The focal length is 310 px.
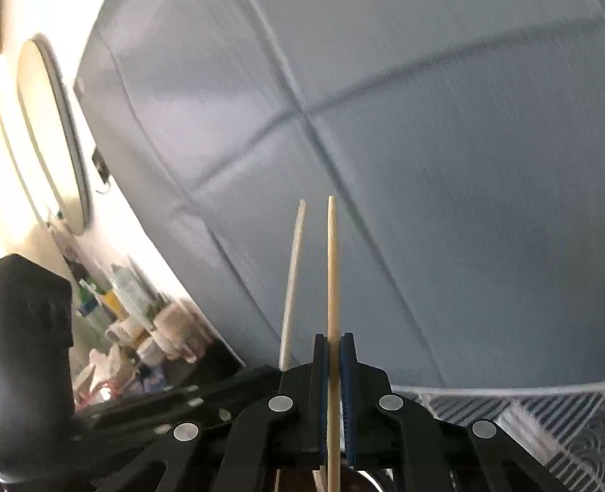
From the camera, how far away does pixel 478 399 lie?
10.06 inches

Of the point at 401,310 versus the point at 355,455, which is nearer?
the point at 355,455

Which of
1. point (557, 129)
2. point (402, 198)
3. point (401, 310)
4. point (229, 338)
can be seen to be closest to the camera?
point (557, 129)

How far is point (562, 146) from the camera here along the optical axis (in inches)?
4.49

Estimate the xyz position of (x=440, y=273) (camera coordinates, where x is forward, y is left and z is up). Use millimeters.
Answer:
(207, -102, -19)

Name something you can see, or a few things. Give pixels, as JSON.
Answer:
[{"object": "oval mirror", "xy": [56, 137]}, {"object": "holder", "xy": [378, 484]}]

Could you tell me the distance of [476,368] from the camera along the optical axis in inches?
9.52

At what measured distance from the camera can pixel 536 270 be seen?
16.0cm

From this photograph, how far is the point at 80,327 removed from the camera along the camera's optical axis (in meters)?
0.80

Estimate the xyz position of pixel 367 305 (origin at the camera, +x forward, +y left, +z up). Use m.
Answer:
(0.270, -0.059, -0.055)

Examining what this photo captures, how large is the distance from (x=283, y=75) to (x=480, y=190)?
5.88 inches

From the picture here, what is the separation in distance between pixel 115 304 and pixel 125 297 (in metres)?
0.14

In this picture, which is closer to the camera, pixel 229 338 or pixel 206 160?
pixel 206 160

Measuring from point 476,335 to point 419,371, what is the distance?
0.09m

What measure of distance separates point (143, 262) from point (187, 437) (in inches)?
22.38

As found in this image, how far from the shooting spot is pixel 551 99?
0.10m

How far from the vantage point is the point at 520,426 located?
0.652 ft

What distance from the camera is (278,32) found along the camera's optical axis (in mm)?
170
